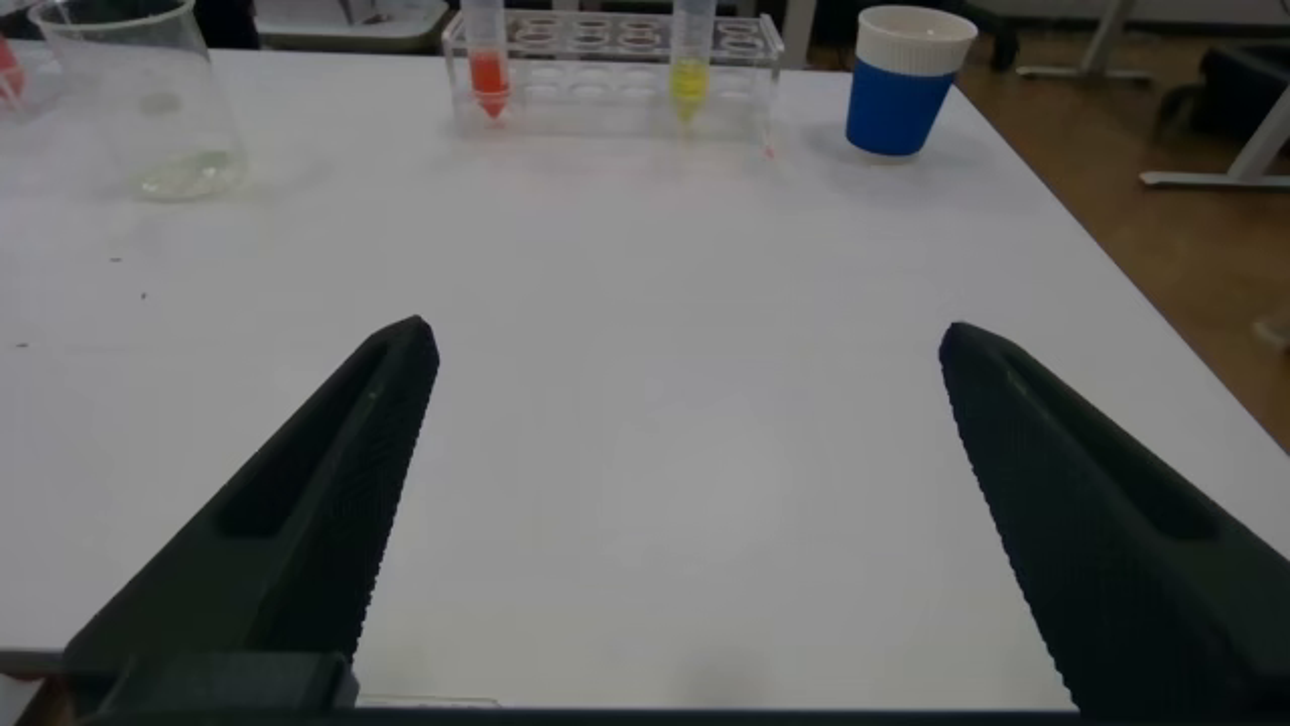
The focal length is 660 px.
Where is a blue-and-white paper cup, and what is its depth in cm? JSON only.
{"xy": [916, 39], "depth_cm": 41.7}
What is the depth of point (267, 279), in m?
0.367
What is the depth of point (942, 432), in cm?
30.0
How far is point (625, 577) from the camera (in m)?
0.244
